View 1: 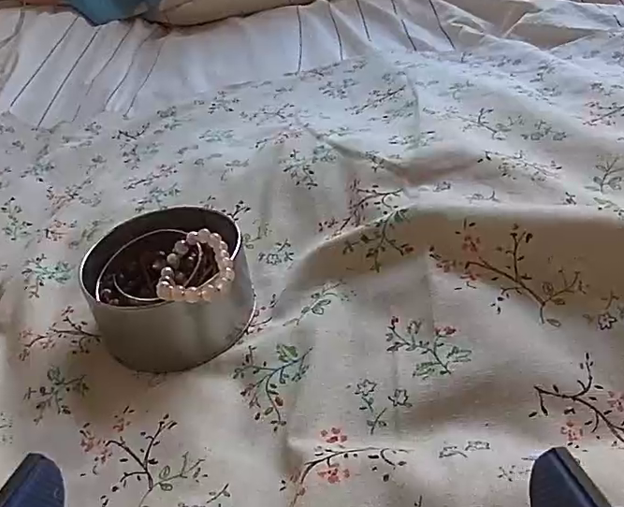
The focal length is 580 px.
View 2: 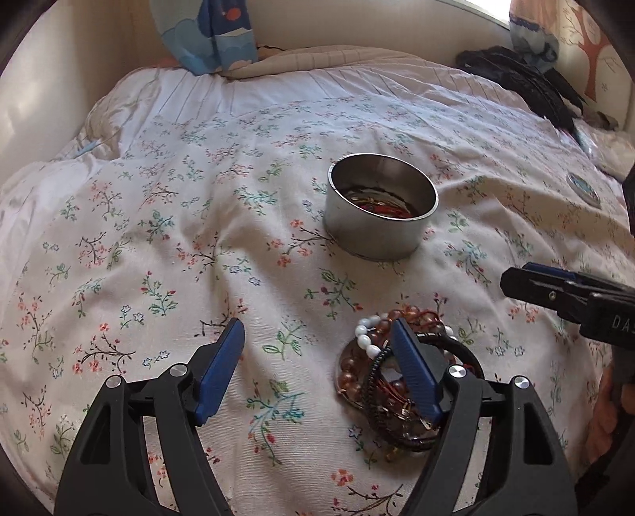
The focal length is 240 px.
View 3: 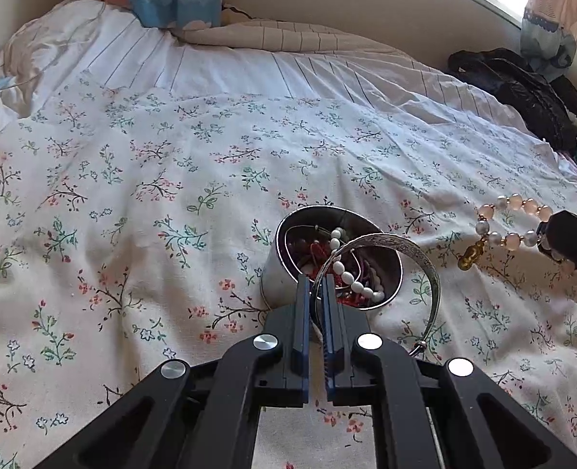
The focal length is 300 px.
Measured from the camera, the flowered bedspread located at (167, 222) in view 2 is 0.233 m away.
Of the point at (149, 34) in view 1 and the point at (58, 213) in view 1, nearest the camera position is the point at (58, 213) in view 1.
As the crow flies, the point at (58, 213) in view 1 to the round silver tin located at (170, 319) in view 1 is 0.262 m.
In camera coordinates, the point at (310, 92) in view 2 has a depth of 0.514 m.
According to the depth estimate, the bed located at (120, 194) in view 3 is 0.276 m from the camera.
